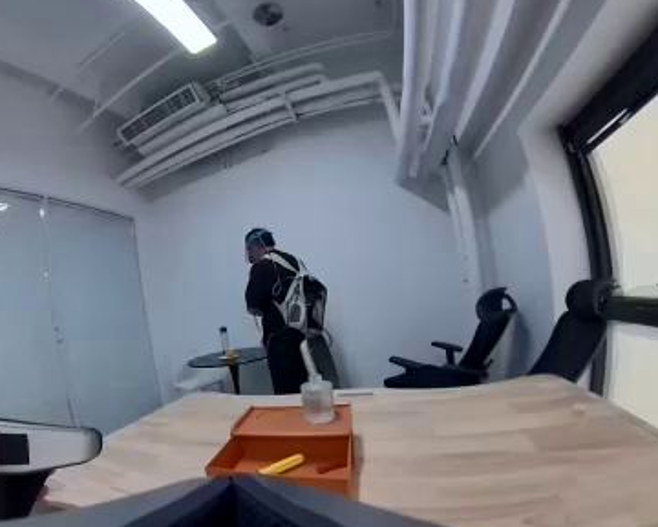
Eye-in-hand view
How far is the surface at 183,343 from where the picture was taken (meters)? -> 2.46
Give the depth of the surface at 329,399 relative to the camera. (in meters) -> 0.51
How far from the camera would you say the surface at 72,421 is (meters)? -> 1.28
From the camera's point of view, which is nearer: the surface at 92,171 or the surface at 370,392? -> surface at 370,392
